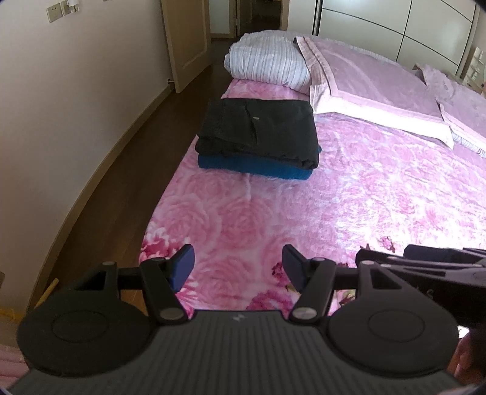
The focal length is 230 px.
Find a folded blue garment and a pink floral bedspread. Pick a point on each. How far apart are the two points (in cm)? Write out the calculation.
Folded blue garment: pixel (256, 165), depth: about 55.3 cm
Pink floral bedspread: pixel (349, 198), depth: about 56.5 cm
Difference in the image plane: about 26.7 cm
Depth difference = 56.5 - 55.3 = 1.2 cm
Total distance = sqrt(difference in the image plane^2 + depth difference^2) = sqrt(26.7^2 + 1.2^2) = 26.7 cm
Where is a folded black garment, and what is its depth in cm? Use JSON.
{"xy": [257, 131], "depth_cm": 50.1}
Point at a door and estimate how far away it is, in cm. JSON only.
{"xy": [185, 39], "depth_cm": 154.2}
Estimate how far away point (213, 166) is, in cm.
57.5
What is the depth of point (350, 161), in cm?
65.0
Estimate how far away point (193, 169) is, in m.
0.584
